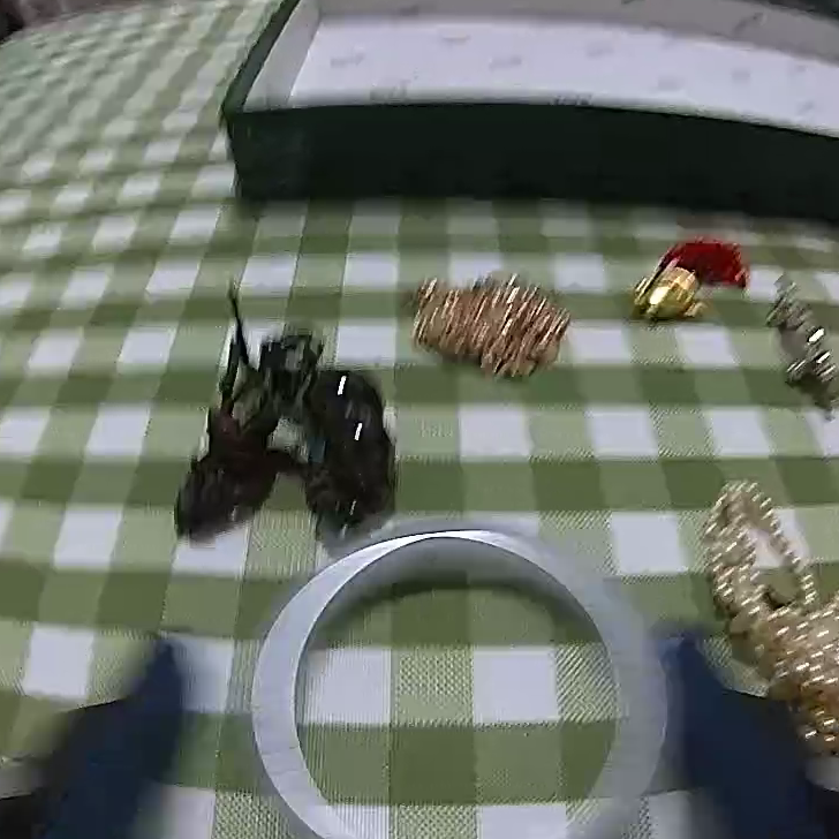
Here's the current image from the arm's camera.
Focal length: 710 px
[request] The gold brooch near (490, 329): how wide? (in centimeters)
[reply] I'd say 4.0 centimeters.
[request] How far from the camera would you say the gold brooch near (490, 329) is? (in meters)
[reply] Roughly 0.170 meters.
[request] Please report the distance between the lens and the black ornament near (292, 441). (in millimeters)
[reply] Depth: 143 millimeters.
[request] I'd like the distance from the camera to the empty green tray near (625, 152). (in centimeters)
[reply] The empty green tray near (625, 152) sits about 19.7 centimeters away.
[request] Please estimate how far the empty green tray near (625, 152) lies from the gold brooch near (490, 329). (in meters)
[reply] roughly 0.081 meters
